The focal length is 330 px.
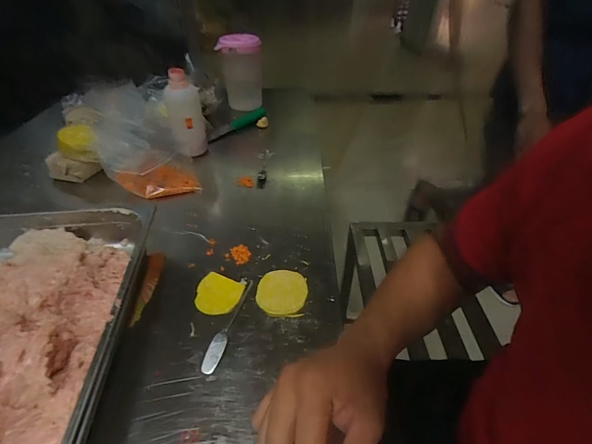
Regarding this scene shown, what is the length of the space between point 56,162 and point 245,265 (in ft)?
1.51

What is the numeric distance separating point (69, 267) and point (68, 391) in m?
0.15

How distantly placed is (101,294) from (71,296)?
0.03 meters

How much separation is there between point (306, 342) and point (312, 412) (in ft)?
0.63

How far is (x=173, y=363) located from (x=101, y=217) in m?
0.26

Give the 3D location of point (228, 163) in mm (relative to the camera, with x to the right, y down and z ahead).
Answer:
(-203, -175, 985)

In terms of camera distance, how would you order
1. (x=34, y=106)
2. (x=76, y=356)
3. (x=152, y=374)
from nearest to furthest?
(x=76, y=356)
(x=152, y=374)
(x=34, y=106)

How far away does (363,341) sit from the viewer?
31.0 centimetres

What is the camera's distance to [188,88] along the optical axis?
0.68m

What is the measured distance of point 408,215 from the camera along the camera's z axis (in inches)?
68.41

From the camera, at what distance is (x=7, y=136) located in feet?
3.58

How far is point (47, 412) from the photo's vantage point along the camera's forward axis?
0.986 feet

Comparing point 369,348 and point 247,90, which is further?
point 247,90

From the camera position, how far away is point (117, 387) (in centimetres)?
36.0

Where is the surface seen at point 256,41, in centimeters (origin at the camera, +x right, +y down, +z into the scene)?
(-10.8, -48.7, 88.3)

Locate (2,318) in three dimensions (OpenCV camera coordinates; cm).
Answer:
(-29.0, 9.5, 32.4)

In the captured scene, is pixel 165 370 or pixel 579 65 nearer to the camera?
pixel 165 370

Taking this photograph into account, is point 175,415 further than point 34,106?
No

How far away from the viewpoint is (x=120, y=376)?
37.2 centimetres

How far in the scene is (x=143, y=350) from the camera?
40.1 cm

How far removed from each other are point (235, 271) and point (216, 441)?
222mm

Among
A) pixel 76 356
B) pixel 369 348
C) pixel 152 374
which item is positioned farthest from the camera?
pixel 152 374

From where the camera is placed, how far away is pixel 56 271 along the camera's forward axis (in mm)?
389
